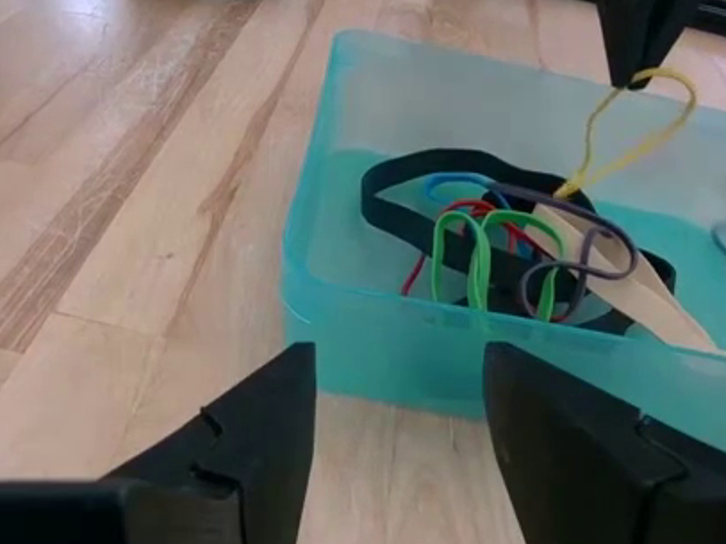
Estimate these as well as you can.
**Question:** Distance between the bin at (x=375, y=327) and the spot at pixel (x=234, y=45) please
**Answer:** The Euclidean distance from the bin at (x=375, y=327) to the spot at pixel (x=234, y=45) measures 29.1 centimetres.

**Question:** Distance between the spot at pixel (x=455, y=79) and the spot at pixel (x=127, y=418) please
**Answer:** The Euclidean distance from the spot at pixel (x=455, y=79) to the spot at pixel (x=127, y=418) measures 23.2 centimetres.

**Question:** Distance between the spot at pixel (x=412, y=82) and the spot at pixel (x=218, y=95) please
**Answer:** The Euclidean distance from the spot at pixel (x=412, y=82) to the spot at pixel (x=218, y=95) measures 12.4 centimetres.

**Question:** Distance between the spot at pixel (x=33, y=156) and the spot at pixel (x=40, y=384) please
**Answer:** The Euclidean distance from the spot at pixel (x=33, y=156) to the spot at pixel (x=40, y=384) measures 13.8 centimetres.

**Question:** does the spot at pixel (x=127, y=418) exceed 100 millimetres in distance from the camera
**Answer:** Yes

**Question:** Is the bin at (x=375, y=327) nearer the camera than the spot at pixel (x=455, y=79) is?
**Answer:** Yes

